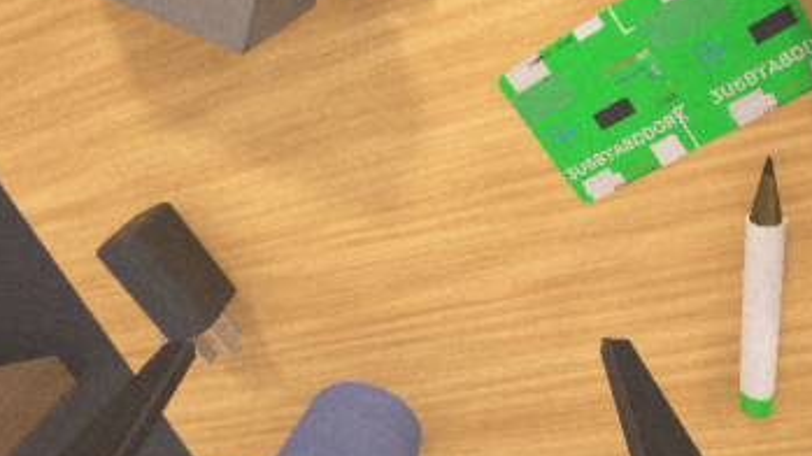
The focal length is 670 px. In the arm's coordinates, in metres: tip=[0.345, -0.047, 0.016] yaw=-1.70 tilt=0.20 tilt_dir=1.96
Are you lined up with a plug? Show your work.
Plug: at (173, 280)
Going straight down, the gripper lands at: (473, 148)
Offset right in the picture: about -0.108 m
Offset up in the picture: about -0.049 m
Picture right, in the arm's axes = (cos(yaw), sin(yaw)) = (cos(-1.70), sin(-1.70)) = (-0.129, -0.992)
Picture up, in the arm's axes = (-sin(yaw), cos(yaw)) = (0.992, -0.129)
Move = offset right * picture right + offset up * picture up = -0.108 * (-0.129, -0.992) + (-0.049) * (0.992, -0.129) = (-0.035, 0.113) m
Target = tip + move = (0.345, -0.047) + (-0.035, 0.113) = (0.310, 0.066) m
Distance to move = sqrt((-0.035)^2 + 0.113^2) = 0.118 m
Lined up (within 0.02 m)? 0.118 >= 0.02, so no
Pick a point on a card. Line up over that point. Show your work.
Card: at (671, 66)
Going straight down, the gripper lands at: (473, 148)
Offset right in the picture: about 0.060 m
Offset up in the picture: about 0.033 m
Picture right, in the arm's axes = (cos(yaw), sin(yaw)) = (cos(-1.70), sin(-1.70)) = (-0.129, -0.992)
Picture up, in the arm's axes = (-sin(yaw), cos(yaw)) = (0.992, -0.129)
Move = offset right * picture right + offset up * picture up = 0.060 * (-0.129, -0.992) + 0.033 * (0.992, -0.129) = (0.025, -0.064) m
Target = tip + move = (0.345, -0.047) + (0.025, -0.064) = (0.370, -0.111) m
Distance to move = sqrt(0.025^2 + (-0.064)^2) = 0.069 m
Already lined up (within 0.02 m)? 0.069 >= 0.02, so no
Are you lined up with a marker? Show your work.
Marker: at (761, 296)
Going straight down, the gripper lands at: (473, 148)
Offset right in the picture: about 0.098 m
Offset up in the picture: about -0.041 m
Picture right, in the arm's axes = (cos(yaw), sin(yaw)) = (cos(-1.70), sin(-1.70)) = (-0.129, -0.992)
Picture up, in the arm's axes = (-sin(yaw), cos(yaw)) = (0.992, -0.129)
Move = offset right * picture right + offset up * picture up = 0.098 * (-0.129, -0.992) + (-0.041) * (0.992, -0.129) = (-0.053, -0.092) m
Target = tip + move = (0.345, -0.047) + (-0.053, -0.092) = (0.292, -0.139) m
Distance to move = sqrt((-0.053)^2 + (-0.092)^2) = 0.106 m
Lined up (within 0.02 m)? 0.106 >= 0.02, so no
